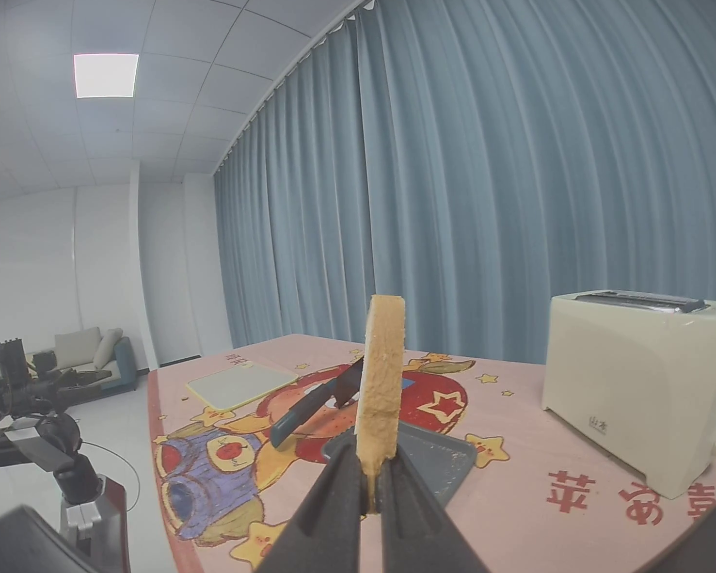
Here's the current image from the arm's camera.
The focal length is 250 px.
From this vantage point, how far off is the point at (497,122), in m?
Maybe 0.829 m.

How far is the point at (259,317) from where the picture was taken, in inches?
I'd say 104.5 in.

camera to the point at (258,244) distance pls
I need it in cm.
Around 244.5 cm.

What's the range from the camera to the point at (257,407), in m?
Somewhere near 0.404 m.

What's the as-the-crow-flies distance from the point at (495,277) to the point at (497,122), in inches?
~24.8 in

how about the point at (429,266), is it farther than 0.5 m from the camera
Yes

